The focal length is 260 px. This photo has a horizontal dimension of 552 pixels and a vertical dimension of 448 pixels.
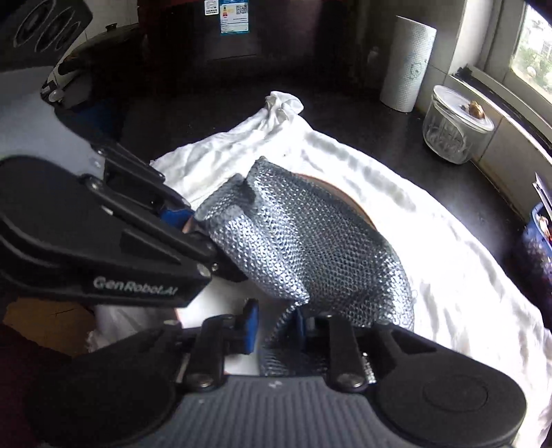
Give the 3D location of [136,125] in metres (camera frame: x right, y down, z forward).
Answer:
(-0.214, -0.180, 0.322)

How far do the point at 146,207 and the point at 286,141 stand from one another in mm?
205

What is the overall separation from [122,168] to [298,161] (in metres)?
0.199

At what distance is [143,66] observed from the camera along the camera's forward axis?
32.8cm

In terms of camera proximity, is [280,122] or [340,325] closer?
[340,325]

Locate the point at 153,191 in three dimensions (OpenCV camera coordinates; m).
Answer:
(-0.064, -0.027, 0.122)

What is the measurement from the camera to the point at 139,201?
11.9 centimetres

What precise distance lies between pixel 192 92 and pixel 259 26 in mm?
163

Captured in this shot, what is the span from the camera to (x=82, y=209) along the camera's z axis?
61mm

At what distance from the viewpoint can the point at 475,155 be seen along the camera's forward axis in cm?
30.4

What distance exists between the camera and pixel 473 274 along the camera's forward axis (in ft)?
0.636

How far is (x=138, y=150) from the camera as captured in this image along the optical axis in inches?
11.21

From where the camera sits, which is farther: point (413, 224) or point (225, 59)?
point (225, 59)

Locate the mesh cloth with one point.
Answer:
(310,248)

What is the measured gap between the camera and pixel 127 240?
0.245 feet

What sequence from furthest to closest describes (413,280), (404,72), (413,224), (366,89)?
(366,89) > (404,72) > (413,224) > (413,280)

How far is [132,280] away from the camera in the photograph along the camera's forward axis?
0.072 meters

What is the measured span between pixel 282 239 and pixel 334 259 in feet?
0.086
